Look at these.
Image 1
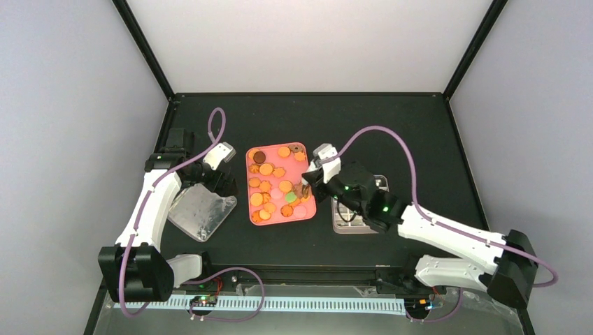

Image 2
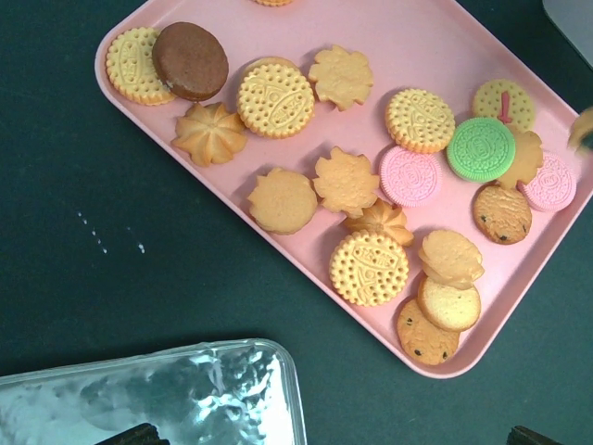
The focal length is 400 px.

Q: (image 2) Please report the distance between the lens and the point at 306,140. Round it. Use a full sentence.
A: The image puts the point at 306,140 at a depth of 27 centimeters.
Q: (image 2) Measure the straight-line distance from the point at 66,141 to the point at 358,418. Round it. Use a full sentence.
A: The direct distance between the point at 66,141 and the point at 358,418 works out to 24 centimeters.
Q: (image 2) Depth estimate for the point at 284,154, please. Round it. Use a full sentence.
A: The range from the camera to the point at 284,154 is 26 centimeters.
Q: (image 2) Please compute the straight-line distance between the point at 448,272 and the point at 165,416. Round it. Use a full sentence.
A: In the real scene, the point at 448,272 and the point at 165,416 are separated by 18 centimeters, point to point.
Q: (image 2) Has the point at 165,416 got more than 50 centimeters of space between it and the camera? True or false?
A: False
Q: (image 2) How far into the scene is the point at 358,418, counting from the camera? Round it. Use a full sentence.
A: The distance between the lens and the point at 358,418 is 24 centimeters.
